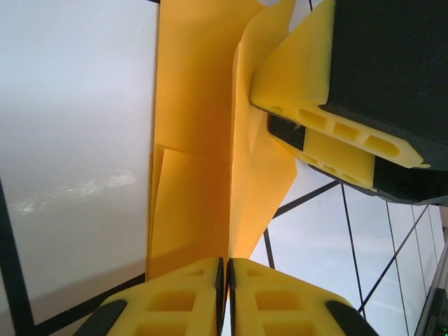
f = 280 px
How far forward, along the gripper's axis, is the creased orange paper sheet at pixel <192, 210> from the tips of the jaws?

Approx. 2 cm.

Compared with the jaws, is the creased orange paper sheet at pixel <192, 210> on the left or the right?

The answer is left.

